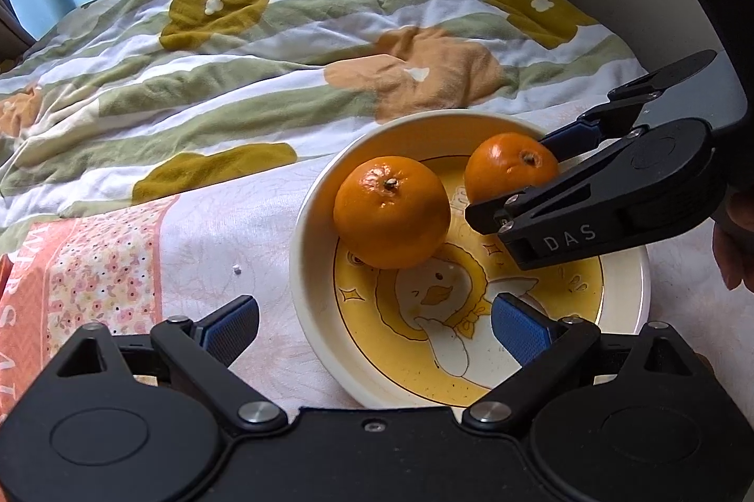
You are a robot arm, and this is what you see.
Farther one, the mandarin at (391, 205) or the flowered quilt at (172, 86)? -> the flowered quilt
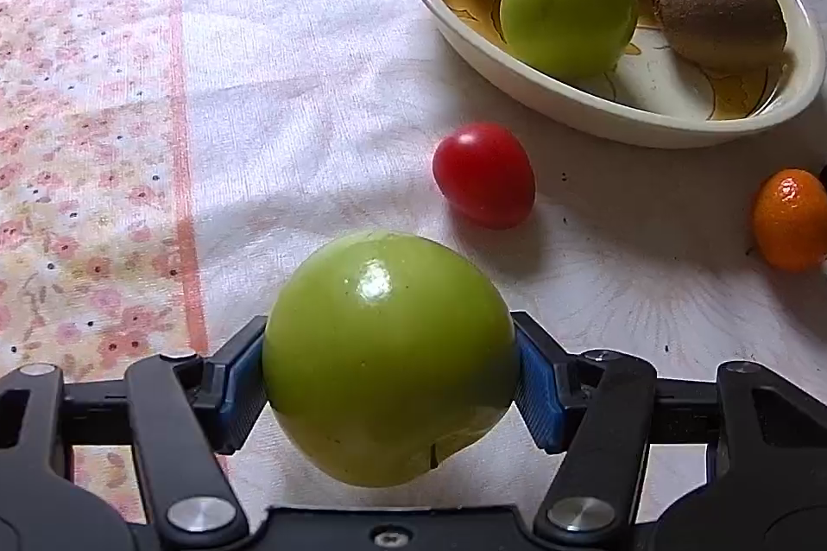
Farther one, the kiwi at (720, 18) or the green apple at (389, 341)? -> the kiwi
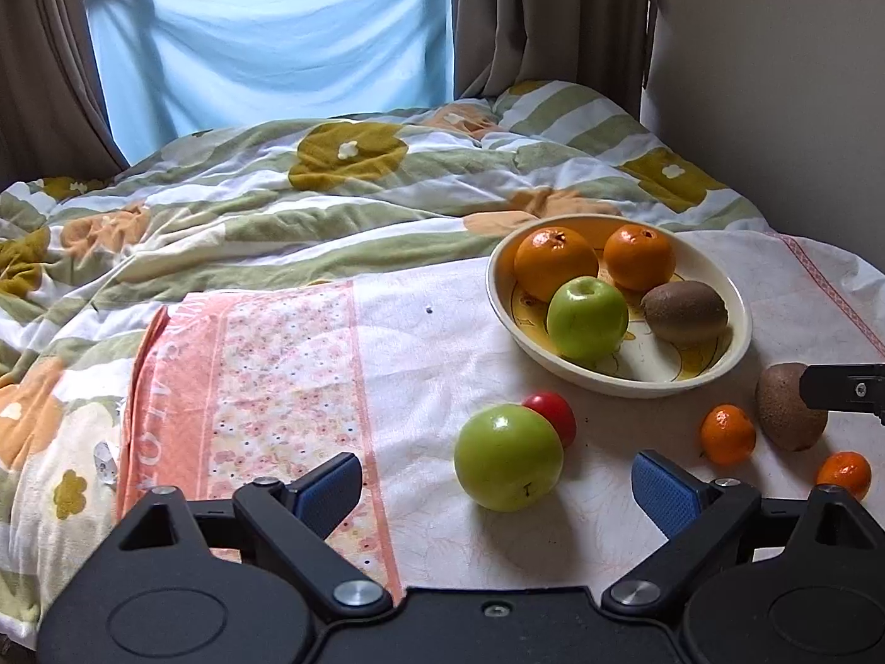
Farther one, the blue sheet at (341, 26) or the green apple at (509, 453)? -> the blue sheet
